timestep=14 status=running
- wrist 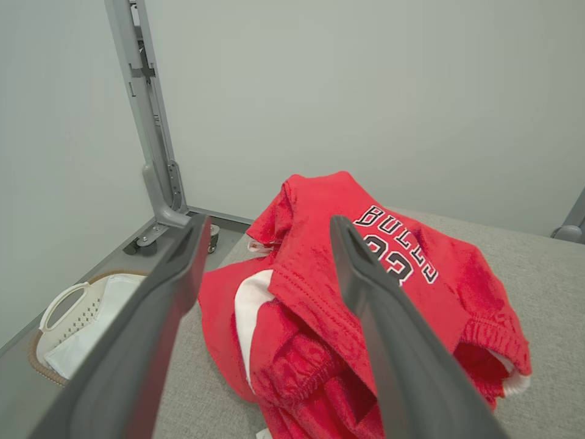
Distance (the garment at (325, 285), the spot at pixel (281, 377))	6cm
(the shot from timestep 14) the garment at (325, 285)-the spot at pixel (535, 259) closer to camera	the garment at (325, 285)
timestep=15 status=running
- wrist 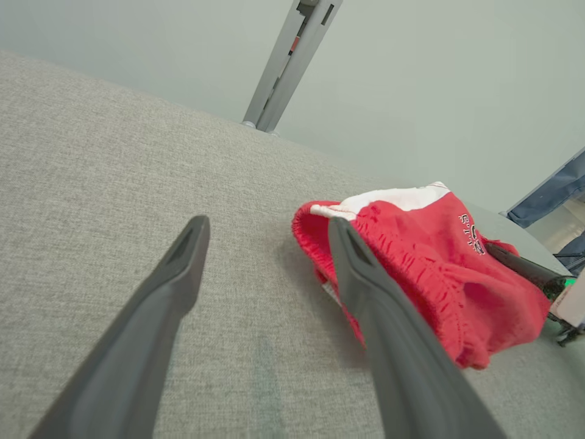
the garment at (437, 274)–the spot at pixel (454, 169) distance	85cm
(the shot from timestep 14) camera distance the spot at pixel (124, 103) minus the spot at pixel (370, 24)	14cm
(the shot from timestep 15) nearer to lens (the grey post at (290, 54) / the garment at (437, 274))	the garment
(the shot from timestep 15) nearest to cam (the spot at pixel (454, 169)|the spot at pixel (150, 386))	the spot at pixel (150, 386)
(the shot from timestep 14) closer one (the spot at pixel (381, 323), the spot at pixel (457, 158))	the spot at pixel (381, 323)
